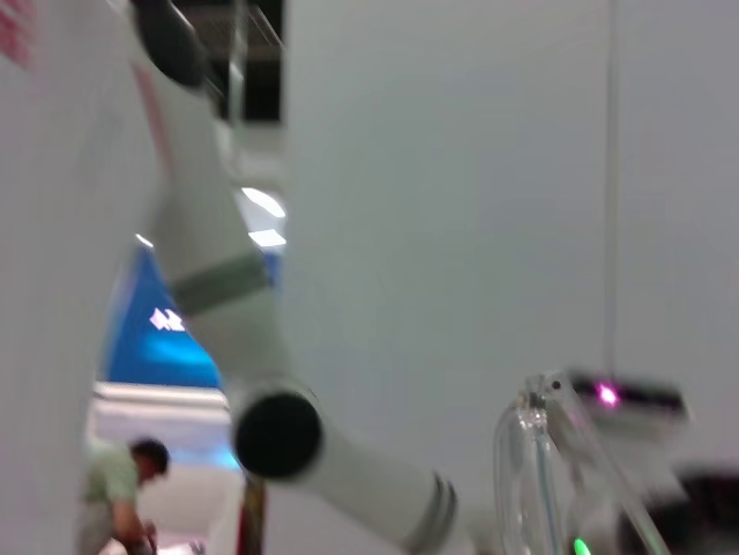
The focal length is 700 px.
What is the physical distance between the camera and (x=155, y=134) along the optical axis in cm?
40.7

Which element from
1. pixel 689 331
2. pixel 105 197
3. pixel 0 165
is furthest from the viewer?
pixel 689 331

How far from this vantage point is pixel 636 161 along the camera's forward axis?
754mm

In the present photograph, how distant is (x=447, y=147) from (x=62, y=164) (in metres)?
0.539

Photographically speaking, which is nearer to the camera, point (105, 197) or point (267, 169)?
point (105, 197)

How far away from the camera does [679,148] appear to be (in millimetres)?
745

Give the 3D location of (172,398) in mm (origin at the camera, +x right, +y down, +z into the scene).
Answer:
(-1437, 837, 4940)

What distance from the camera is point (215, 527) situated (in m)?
2.242

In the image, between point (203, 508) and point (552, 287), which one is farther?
point (203, 508)

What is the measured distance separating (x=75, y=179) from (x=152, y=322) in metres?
4.944

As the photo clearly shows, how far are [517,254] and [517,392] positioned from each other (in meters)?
0.151

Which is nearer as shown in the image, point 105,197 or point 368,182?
point 105,197

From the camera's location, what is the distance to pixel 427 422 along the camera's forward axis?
78.3 cm

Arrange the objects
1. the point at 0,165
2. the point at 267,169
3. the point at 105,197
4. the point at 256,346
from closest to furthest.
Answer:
the point at 0,165
the point at 105,197
the point at 256,346
the point at 267,169

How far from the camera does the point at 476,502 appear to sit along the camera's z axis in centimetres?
76.8

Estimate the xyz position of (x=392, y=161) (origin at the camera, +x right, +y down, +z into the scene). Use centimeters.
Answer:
(1.7, -13.6, 80.8)

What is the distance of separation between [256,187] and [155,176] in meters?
3.398

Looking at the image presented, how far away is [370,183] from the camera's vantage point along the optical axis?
0.812 meters

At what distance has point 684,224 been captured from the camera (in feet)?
2.431

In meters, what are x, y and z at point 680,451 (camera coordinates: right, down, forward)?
(0.314, 0.178, 0.731)

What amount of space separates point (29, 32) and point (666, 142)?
0.647 metres

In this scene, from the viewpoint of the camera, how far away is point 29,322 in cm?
30.3

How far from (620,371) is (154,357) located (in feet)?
15.317
